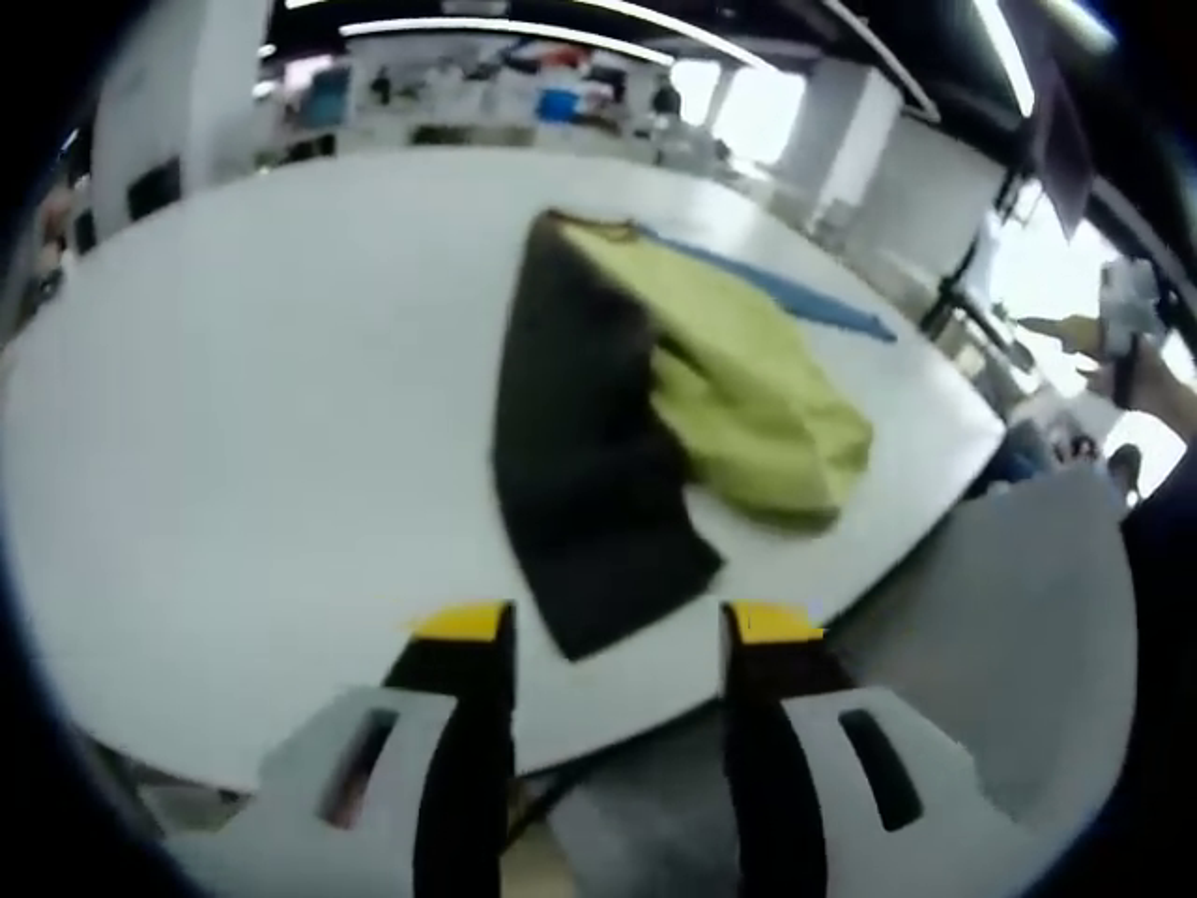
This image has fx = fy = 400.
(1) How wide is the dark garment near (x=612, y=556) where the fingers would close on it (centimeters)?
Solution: 8.9 cm
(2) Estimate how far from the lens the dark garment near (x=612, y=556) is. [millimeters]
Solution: 170 mm
